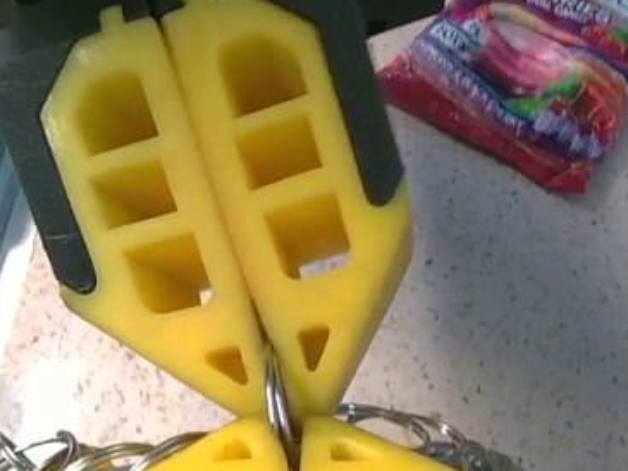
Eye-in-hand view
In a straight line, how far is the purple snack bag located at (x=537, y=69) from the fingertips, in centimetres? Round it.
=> 31 cm
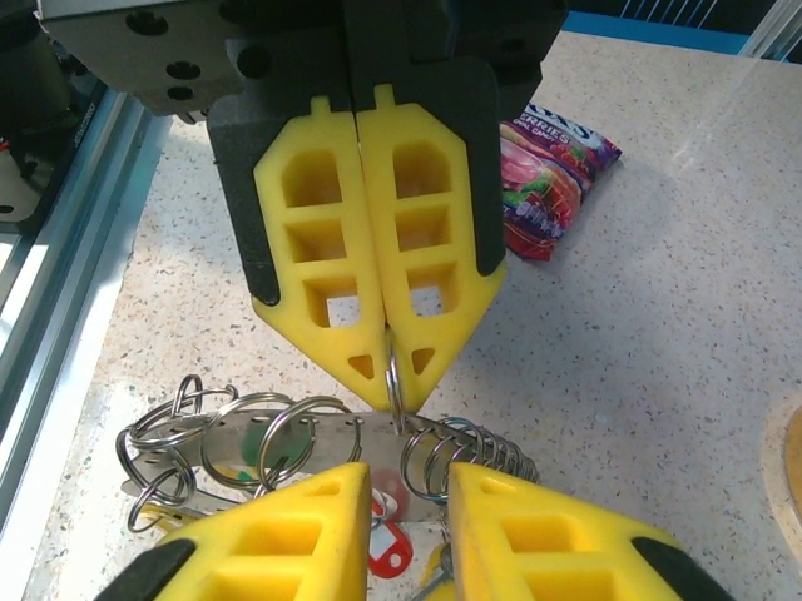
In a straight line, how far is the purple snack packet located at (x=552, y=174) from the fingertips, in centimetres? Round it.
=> 31 cm
